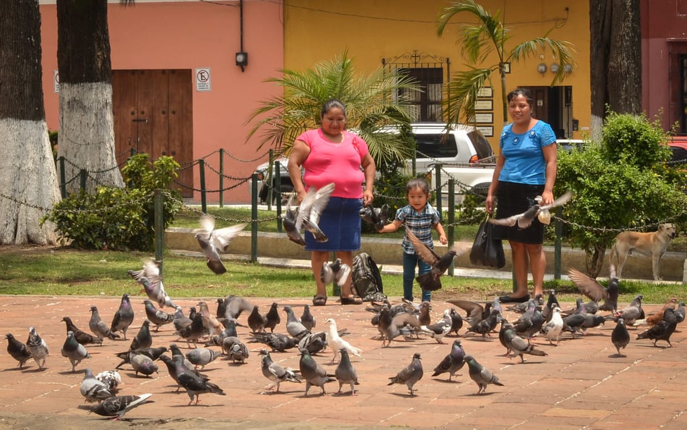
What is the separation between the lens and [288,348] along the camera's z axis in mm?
12793

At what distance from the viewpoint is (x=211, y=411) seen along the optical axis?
33.1 feet

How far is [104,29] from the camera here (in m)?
26.4

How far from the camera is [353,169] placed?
615 inches

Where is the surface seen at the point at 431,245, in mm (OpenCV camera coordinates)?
(786, 272, 16005)

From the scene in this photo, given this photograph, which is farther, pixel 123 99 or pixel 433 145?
pixel 123 99

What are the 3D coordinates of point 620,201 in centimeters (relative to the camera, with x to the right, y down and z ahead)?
(280, -13, 1818)

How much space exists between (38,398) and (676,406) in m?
3.77

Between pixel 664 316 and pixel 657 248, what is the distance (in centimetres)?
807

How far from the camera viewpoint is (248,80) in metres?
41.2

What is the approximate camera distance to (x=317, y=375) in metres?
10.6

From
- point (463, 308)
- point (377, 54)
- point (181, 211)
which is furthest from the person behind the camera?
point (377, 54)

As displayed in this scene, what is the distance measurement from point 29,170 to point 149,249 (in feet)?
6.90

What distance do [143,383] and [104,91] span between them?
15.9m

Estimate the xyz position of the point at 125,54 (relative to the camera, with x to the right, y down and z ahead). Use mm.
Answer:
(-5009, -3682, 41329)

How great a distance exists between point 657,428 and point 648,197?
947cm

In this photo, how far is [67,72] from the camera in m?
26.6

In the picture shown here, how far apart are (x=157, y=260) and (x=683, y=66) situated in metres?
24.7

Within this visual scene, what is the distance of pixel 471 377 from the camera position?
10528mm

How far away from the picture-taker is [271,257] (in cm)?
2587

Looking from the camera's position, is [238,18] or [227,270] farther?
[238,18]

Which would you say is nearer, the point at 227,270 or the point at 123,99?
the point at 227,270

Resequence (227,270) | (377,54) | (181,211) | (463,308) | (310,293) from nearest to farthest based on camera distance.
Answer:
1. (463,308)
2. (310,293)
3. (227,270)
4. (181,211)
5. (377,54)
